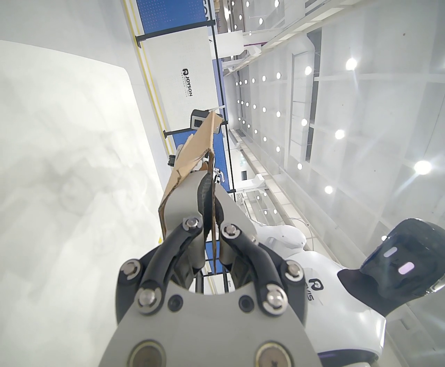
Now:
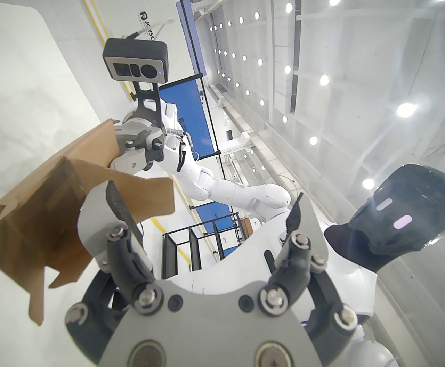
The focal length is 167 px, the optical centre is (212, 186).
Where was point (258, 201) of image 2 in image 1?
[275, 240]
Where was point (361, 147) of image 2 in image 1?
[378, 200]
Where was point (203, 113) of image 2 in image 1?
[224, 153]
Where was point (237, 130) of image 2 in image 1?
[252, 172]
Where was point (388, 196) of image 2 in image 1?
[394, 245]
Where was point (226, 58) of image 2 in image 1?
[247, 108]
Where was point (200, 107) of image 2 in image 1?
[222, 148]
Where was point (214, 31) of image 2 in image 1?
[239, 85]
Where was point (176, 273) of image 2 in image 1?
hidden
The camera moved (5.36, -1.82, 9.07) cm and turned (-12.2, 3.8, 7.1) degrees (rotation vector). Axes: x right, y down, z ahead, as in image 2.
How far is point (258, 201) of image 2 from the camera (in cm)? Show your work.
Same point in image 1: (275, 240)
Lens distortion: small
Without the rotation = (275, 240) rotated by (12.2, -3.8, -7.1) degrees = (264, 195)
Disparity in x = 264 - 258 = 6 px, too small to triangulate
Depth by eye: about 60.7 cm
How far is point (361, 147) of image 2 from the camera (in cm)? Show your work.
Same point in image 1: (378, 200)
Lens distortion: too large to triangulate
Depth by eye: about 304.5 cm
